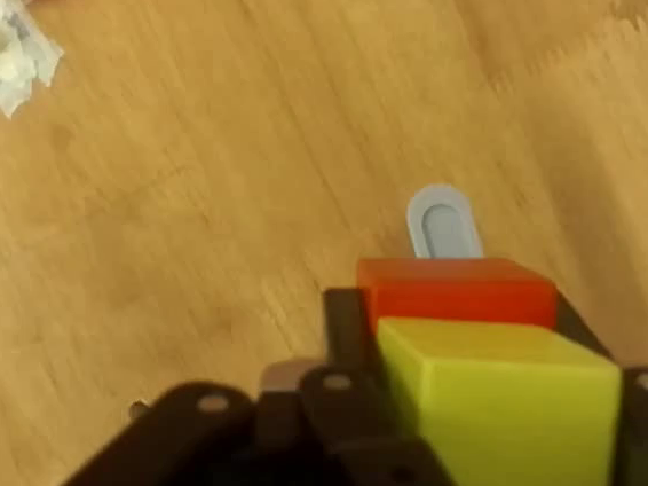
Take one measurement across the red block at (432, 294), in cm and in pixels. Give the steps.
Real size ≈ 3.6 cm
Edges: (362, 296), (558, 291)
Apparent size = √((558 - 362)² + (296 - 291)²) = 196 px
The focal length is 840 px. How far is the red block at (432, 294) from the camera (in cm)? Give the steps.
Distance from the camera = focal length · real size / apparent size = 840 · 3.6 / 196 = 15.4 cm
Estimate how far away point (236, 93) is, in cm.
30.4
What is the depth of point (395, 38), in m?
0.290
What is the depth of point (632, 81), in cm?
27.9
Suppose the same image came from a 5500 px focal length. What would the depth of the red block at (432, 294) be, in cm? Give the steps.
Distance from the camera = focal length · real size / apparent size = 5500 · 3.6 / 196 = 101.0 cm
